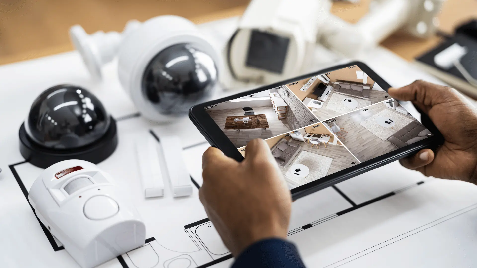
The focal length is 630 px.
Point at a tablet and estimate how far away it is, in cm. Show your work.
Pixel: (318, 126)
Opposite edges: (190, 118), (441, 134)
Size in pixels = √((441 - 190)² + (134 - 118)²) = 252 px
Actual size ≈ 25.8 cm
Distance = focal length · actual size / size in pixels = 630 · 25.8 / 252 = 64.5 cm
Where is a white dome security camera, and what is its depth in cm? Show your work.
Pixel: (155, 64)
Opposite edges: (71, 36), (215, 82)
Size in pixels = √((215 - 71)² + (82 - 36)²) = 151 px
Actual size ≈ 17.8 cm
Distance = focal length · actual size / size in pixels = 630 · 17.8 / 151 = 74.3 cm
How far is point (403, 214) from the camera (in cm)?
66.9
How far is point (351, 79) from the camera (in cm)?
69.6
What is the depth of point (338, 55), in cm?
93.1
